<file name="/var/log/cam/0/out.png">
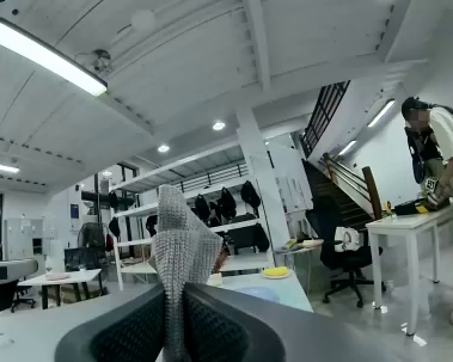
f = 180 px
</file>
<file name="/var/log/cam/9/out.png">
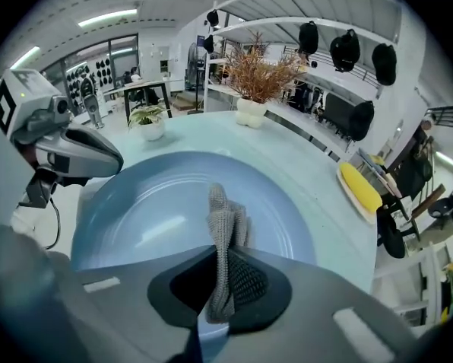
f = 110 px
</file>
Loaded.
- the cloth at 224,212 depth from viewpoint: 0.4 ft
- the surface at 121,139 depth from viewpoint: 0.8 ft
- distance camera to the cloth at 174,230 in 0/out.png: 0.3 ft
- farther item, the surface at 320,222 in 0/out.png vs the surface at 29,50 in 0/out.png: the surface at 320,222 in 0/out.png
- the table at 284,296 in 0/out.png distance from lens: 2.5 ft
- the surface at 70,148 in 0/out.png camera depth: 8.2 ft
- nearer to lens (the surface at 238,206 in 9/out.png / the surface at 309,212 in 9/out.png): the surface at 238,206 in 9/out.png
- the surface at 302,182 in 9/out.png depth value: 0.7 ft
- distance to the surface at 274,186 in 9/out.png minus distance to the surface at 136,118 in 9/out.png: -0.1 ft
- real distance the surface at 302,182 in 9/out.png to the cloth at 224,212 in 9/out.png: 0.6 ft
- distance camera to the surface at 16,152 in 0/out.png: 5.7 ft
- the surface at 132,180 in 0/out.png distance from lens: 7.3 ft
